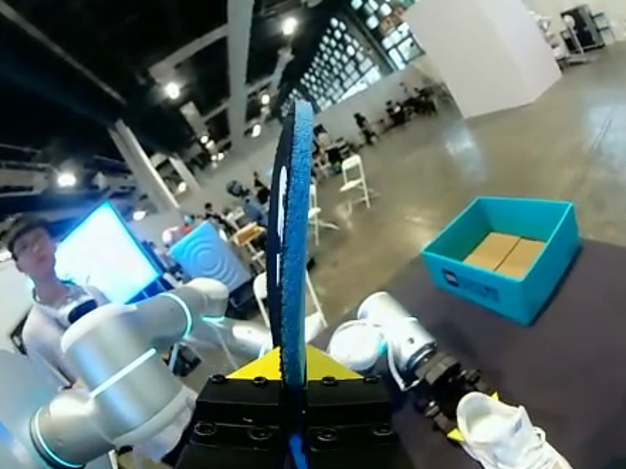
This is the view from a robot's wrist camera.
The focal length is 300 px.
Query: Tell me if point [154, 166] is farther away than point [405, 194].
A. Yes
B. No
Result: A
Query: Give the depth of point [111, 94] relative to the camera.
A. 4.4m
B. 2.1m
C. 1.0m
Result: A
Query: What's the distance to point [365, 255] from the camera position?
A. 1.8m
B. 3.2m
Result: B
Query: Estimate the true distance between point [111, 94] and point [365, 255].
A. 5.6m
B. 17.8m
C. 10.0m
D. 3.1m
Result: A
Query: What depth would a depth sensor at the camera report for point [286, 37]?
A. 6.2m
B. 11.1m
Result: A
